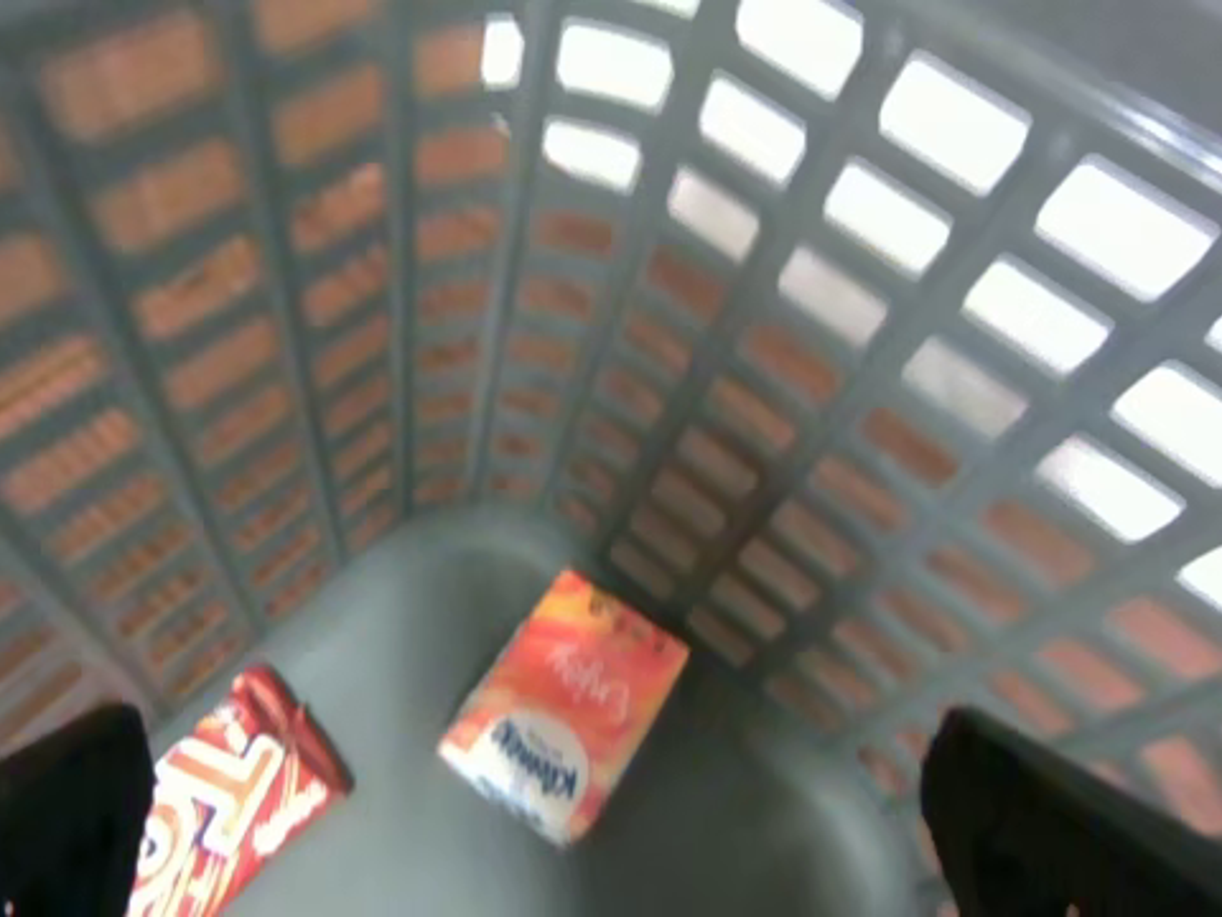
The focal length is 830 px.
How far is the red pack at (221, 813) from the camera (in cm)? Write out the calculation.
True span ≈ 4.5 cm
Opposite edges: (166, 755), (265, 860)
Span in the image = √((265 − 166)² + (860 − 755)²) = 144 px
Distance from the camera = focal length × true span ÷ span in the image = 830 × 4.5 ÷ 144 = 25.9 cm
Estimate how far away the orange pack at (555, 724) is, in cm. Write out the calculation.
True span ≈ 7.9 cm
Opposite edges: (502, 803), (635, 610)
Span in the image = √((635 − 502)² + (803 − 610)²) = 234 px
Distance from the camera = focal length × true span ÷ span in the image = 830 × 7.9 ÷ 234 = 28.0 cm
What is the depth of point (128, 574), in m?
0.200
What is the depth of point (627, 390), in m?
0.252
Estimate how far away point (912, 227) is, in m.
0.169
